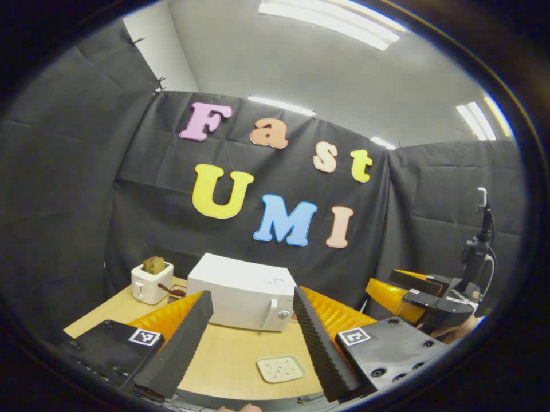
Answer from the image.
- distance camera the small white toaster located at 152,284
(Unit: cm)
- 55.8 cm
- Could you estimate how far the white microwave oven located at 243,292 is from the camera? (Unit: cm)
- 58.5 cm
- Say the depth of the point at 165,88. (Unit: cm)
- 102.3 cm
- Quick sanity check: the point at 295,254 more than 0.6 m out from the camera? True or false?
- True
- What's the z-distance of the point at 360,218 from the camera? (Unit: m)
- 1.265 m
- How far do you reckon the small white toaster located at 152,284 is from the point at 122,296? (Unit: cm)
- 21.2 cm
